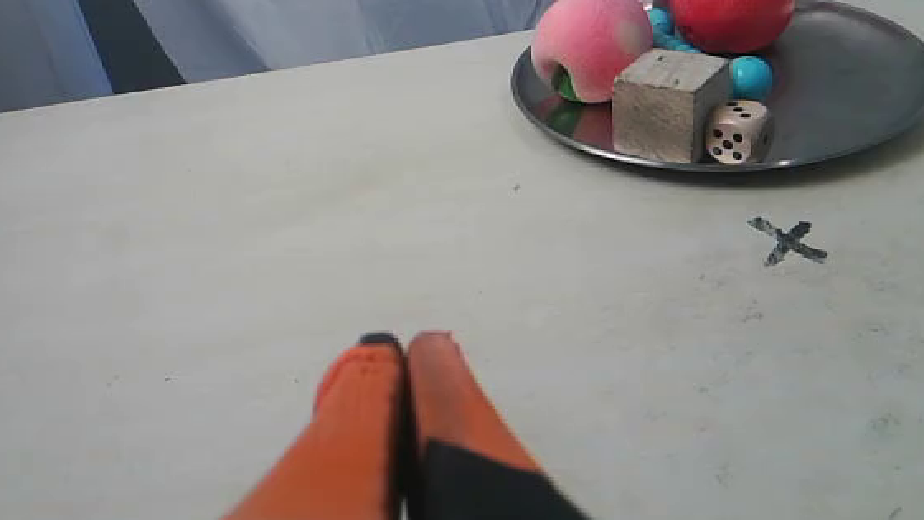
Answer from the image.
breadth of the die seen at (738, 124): 4 cm
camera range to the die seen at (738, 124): 45 cm
